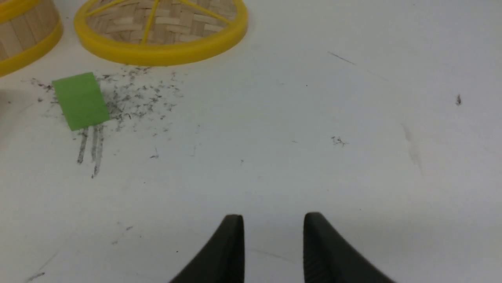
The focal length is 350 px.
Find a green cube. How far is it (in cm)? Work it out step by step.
Position in the image: (79, 94)
Opposite edges: (72, 76), (90, 125)
Size in the image = sqrt((90 - 72)^2 + (125 - 76)^2) = 52 px
Actual size: about 4.7 cm
Distance = focal length * actual size / size in the image = 350 * 4.7 / 52 = 31.6 cm
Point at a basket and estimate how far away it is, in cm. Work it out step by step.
Position in the image: (145, 32)
Opposite edges: (77, 32), (245, 32)
Size in the image = 245 - 77 = 168 px
Actual size: about 20.7 cm
Distance = focal length * actual size / size in the image = 350 * 20.7 / 168 = 43.1 cm
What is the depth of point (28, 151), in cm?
30.5
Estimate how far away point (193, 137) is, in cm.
32.7
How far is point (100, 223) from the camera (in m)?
0.26
